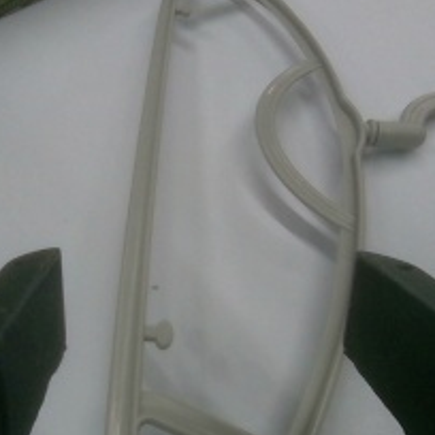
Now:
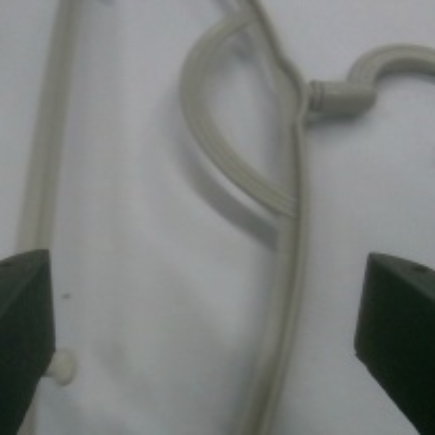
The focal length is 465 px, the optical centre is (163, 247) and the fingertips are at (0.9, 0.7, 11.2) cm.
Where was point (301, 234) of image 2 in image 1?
[358, 246]
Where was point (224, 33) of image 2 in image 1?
[292, 79]
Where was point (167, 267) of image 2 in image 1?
[240, 269]
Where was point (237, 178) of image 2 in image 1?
[303, 196]
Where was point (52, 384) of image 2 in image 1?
[154, 347]
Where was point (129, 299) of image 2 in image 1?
[208, 292]
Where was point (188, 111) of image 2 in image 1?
[262, 140]
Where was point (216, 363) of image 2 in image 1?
[282, 348]
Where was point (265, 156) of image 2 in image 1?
[327, 181]
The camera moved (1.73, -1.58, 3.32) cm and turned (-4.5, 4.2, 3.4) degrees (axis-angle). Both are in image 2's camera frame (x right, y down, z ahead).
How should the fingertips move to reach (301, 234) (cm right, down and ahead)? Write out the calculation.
In image 1: (358, 246)
Lens distortion: small
With the camera's turn undone = (358, 246) rotated by (4.5, -4.2, -3.4) degrees = (318, 200)
Shift in y = 200 − 234 = -34 px
Pixels from centre = 200 − 247 = -47 px
Depth = (focal length × move down − pixels from centre × move ahead) / shift = (465 × (-1.58) − (-47) × 3.32) / (-34) = (-734.7 − (-156.04)) / (-34) = -578.66 / (-34) = 17.0 cm
Right of the camera = (x − centre x) × depth / focal length = (301 − 163) × 17.0 / 465 = 5.0 cm
Down from the camera = (y − centre y) × depth / focal length = (234 − 247) × 17.0 / 465 = -0.5 cm
From the fingertips = (right, down, depth) − fingertips = (5.0, -0.5, 17.0) − (0.9, 0.7, 11.2) = (4.1, -1.2, 5.8) cm
Would the fingertips close on that exact spot? no
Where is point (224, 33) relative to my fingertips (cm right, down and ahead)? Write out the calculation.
In image 1: (292, 79)
Lens distortion: small
With the camera's turn undone = (292, 79) rotated by (4.5, -4.2, -3.4) degrees = (248, 33)
Shift in x = 248 − 224 = 24 px
Pixels from centre = 248 − 163 = 85 px
Depth = (focal length × move right − pixels from centre × move ahead) / shift = (465 × 1.73 − 85 × 3.32) / 24 = (804.45 − 282.2) / 24 = 522.25 / 24 = 21.8 cm
Right of the camera = (x − centre x) × depth / focal length = (224 − 163) × 21.8 / 465 = 2.9 cm
Down from the camera = (y − centre y) × depth / focal length = (33 − 247) × 21.8 / 465 = -10.0 cm
From the fingertips = (right, down, depth) − fingertips = (2.9, -10.0, 21.8) − (0.9, 0.7, 11.2) = (2.0, -10.7, 10.6) cm
Would the fingertips close on that exact spot? no
